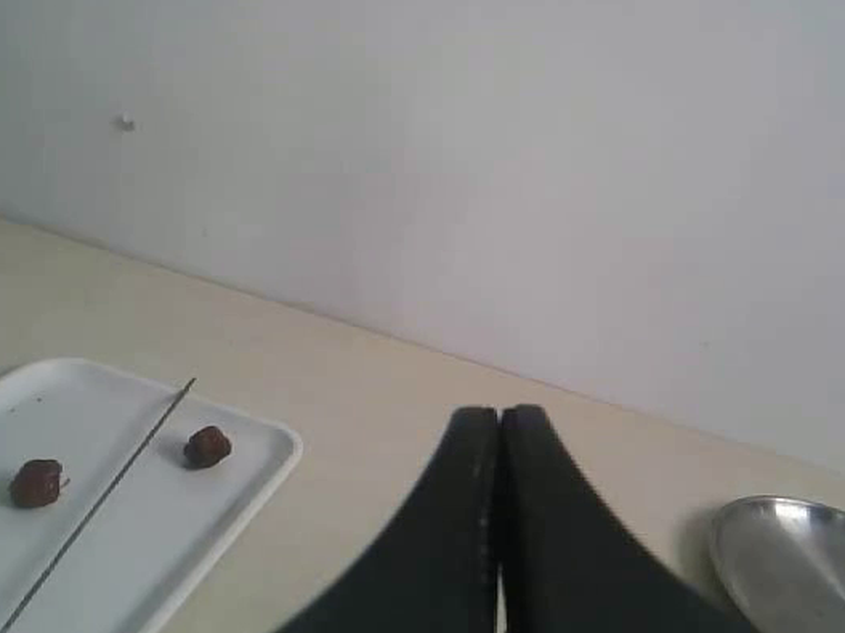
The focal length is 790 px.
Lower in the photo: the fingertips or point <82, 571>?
In the photo, point <82, 571> appears lower than the fingertips.
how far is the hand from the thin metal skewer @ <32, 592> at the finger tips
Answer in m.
Close to 0.347 m.
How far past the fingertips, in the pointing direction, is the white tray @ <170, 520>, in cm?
25.4 cm in the pointing direction.
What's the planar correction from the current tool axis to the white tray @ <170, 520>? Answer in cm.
The alignment correction needed for the white tray @ <170, 520> in gripper coordinates is 17.2 cm left and 21.6 cm down.
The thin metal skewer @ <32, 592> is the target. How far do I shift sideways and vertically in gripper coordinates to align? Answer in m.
The sideways and vertical offset from the gripper's axis to the thin metal skewer @ <32, 592> is 0.209 m left and 0.203 m down.
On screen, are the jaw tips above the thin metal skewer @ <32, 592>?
Yes.
